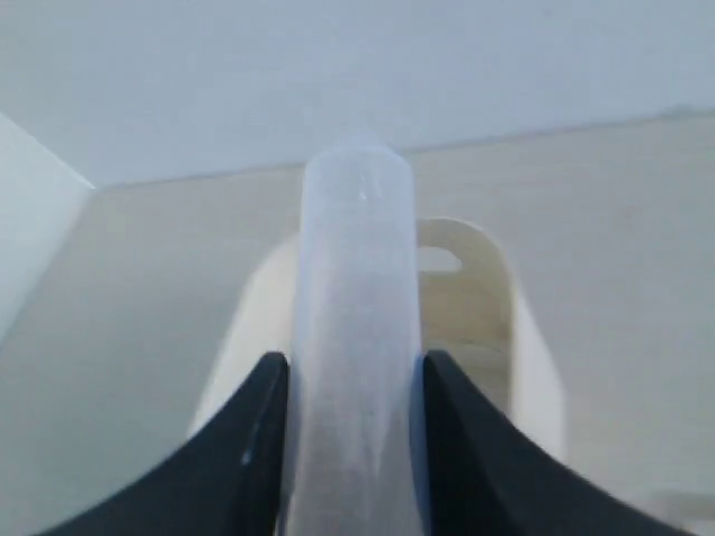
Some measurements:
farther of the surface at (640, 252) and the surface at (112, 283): the surface at (112, 283)
